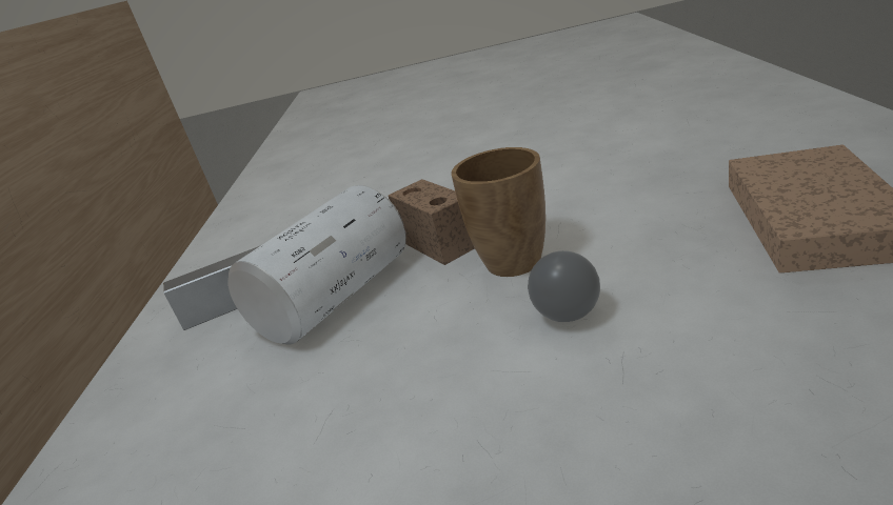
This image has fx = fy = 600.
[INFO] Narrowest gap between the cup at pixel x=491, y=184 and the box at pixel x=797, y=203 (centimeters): 13.6
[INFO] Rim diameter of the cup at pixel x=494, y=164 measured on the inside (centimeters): 5.3
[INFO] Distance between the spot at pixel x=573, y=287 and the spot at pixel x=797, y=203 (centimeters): 16.4
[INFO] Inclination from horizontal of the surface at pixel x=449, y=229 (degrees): 90
